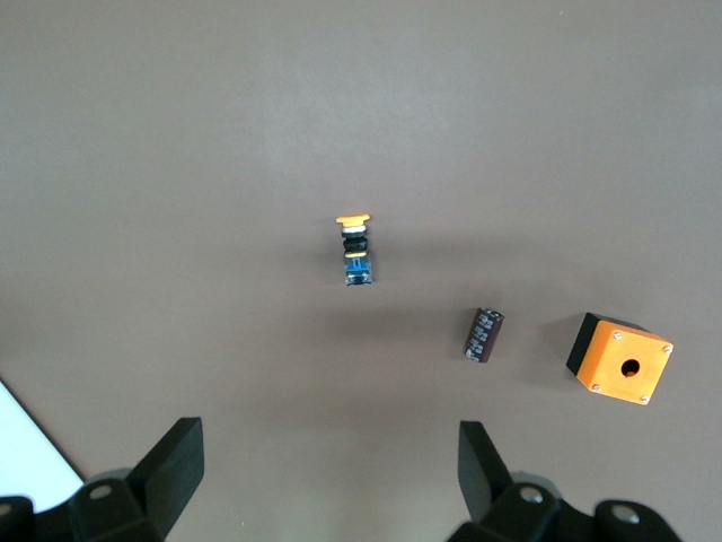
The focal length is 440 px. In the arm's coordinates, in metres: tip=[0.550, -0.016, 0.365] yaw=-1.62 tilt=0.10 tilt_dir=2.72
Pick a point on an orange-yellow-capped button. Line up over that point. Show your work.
Orange-yellow-capped button: pixel (355, 252)
Going straight down, the gripper lands at: (361, 263)
Offset right in the image: about -0.007 m
Offset up in the image: about 0.013 m
Image right, in the arm's axes = (cos(yaw), sin(yaw)) = (cos(-1.62), sin(-1.62)) = (-0.049, -0.999)
Image up, in the arm's axes = (-sin(yaw), cos(yaw)) = (0.999, -0.049)
Move = offset right * image right + offset up * image up = -0.007 * (-0.049, -0.999) + 0.013 * (0.999, -0.049) = (0.013, 0.006) m
Target = tip + move = (0.550, -0.016) + (0.013, 0.006) = (0.563, -0.010) m
Distance to move = sqrt(0.013^2 + 0.006^2) = 0.014 m
Lined up before moving (within 0.02 m)? 0.014 < 0.02, so yes
